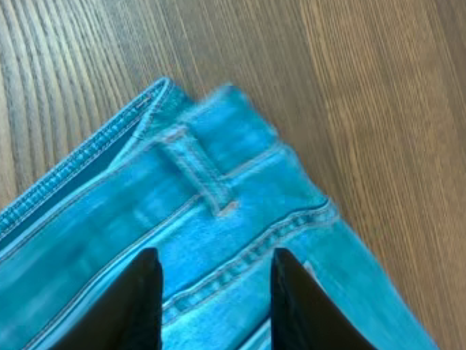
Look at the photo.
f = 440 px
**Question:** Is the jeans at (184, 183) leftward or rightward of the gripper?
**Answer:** Looks like left.

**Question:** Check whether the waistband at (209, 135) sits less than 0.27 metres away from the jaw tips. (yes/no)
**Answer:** Yes.

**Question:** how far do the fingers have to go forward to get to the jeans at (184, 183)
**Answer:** Close to 0.127 metres.

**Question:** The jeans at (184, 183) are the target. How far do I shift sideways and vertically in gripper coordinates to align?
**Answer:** The sideways and vertical offset from the gripper's axis to the jeans at (184, 183) is 0.019 metres left and 0.066 metres down.

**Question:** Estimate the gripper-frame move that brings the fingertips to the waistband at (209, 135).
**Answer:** It's 0.006 metres left, 0.046 metres down and 0.144 metres forward in the gripper's frame.

